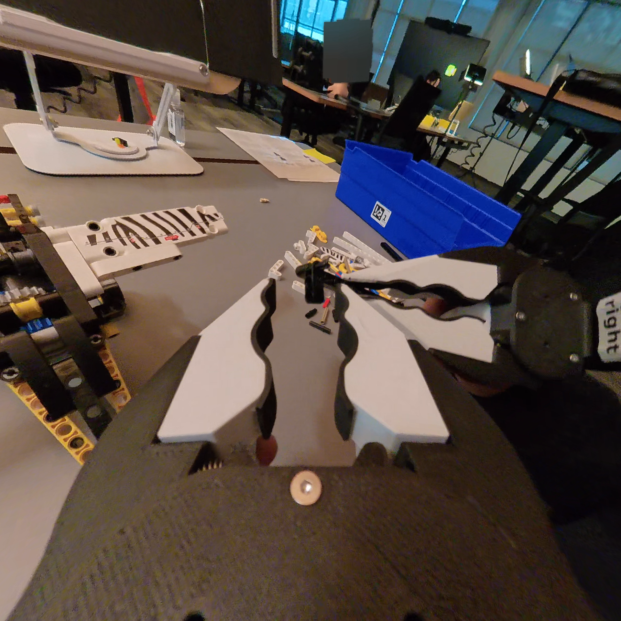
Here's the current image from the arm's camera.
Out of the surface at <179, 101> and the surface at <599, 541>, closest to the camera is the surface at <599, 541>.
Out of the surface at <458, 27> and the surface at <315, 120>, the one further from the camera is the surface at <458, 27>.
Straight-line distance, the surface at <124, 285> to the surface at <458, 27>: 675 cm.
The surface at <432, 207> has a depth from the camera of 39 cm.
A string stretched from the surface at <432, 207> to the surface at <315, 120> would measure 257 cm.
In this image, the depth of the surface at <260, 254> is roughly 34 cm.
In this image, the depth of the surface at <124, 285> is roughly 24 cm.
